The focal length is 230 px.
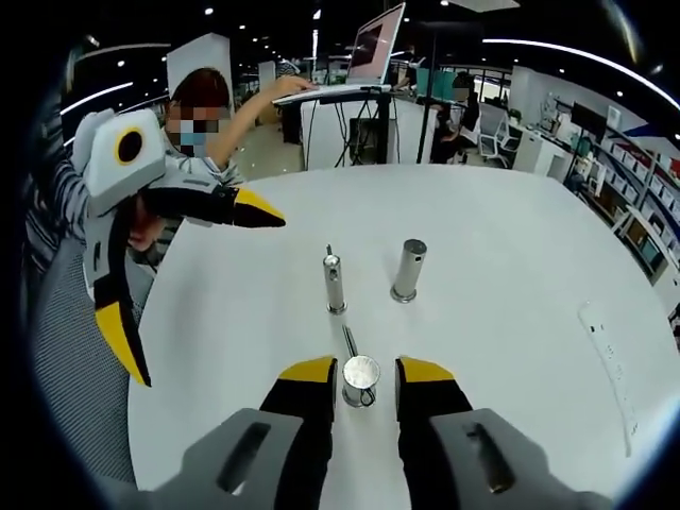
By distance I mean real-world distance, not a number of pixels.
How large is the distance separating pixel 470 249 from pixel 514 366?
0.549 feet

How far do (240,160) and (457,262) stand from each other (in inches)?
119.75

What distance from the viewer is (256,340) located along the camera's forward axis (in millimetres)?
186

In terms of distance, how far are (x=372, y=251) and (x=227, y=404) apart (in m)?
0.23

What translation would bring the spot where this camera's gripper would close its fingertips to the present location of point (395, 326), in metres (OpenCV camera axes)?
(0.035, 0.001, 0.075)

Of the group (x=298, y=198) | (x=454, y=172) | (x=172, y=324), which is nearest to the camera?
(x=172, y=324)

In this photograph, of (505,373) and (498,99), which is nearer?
(505,373)

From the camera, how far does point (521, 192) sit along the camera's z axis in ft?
1.42

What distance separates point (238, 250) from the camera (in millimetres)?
270

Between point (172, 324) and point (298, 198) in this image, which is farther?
point (298, 198)

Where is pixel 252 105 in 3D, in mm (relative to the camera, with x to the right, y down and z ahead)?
(-201, -305, 333)

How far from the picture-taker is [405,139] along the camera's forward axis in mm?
1708

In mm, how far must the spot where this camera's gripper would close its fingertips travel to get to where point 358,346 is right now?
62

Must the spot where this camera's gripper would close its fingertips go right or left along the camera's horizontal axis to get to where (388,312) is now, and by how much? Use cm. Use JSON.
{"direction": "right", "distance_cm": 2.9}

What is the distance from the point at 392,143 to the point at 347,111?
0.48 metres

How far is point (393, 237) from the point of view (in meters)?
0.29

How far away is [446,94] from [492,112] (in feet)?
3.56

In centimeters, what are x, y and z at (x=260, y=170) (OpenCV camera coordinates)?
(-101.8, -97.7, 216.9)

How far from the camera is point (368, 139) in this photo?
2.08 meters

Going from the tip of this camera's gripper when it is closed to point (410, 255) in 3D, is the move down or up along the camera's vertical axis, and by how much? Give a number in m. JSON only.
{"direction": "up", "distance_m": 0.065}

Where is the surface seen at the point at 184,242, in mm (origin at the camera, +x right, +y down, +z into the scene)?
(-271, -27, 283)

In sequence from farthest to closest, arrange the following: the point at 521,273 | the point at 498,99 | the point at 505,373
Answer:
the point at 498,99 > the point at 521,273 > the point at 505,373

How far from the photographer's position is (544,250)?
28.1 cm

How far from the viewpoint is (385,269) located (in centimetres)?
25.0

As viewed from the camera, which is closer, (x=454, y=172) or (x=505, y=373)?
(x=505, y=373)

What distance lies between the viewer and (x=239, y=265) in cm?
25.2

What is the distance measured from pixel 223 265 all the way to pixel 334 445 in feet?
0.78
